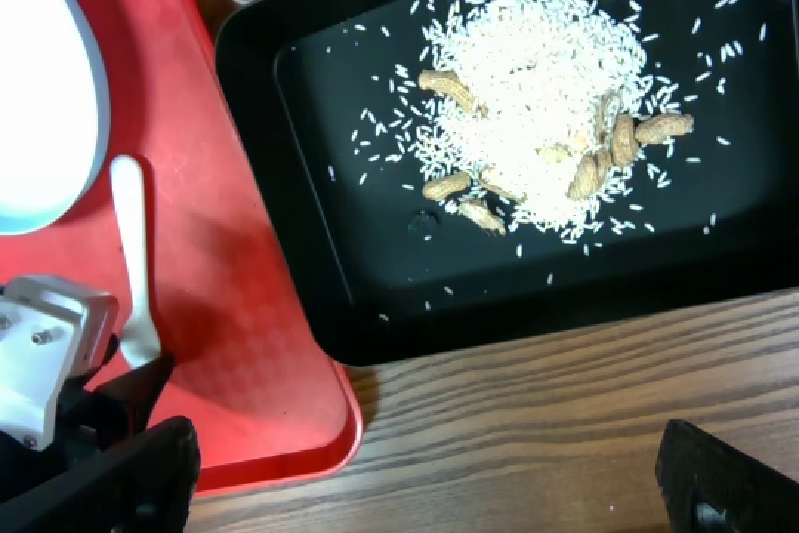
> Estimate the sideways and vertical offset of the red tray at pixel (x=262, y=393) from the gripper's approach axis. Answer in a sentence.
To line the gripper up with the red tray at pixel (x=262, y=393) in its own frame, it should move 11.3 cm left and 14.3 cm down.
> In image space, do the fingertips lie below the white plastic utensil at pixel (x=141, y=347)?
Yes.
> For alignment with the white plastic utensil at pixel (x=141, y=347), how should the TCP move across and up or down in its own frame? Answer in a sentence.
The in-plane displacement from the gripper axis to the white plastic utensil at pixel (x=141, y=347) amounts to 19.8 cm left and 11.6 cm down.
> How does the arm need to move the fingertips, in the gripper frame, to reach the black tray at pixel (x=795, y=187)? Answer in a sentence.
Go 17.7 cm right, 1.0 cm up and 15.5 cm forward.
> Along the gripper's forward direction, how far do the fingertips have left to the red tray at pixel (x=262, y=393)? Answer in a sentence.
The red tray at pixel (x=262, y=393) is 18.7 cm ahead.
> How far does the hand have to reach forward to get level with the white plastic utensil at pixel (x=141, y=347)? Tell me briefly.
20.1 cm forward.
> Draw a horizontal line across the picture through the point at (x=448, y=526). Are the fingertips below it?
No.
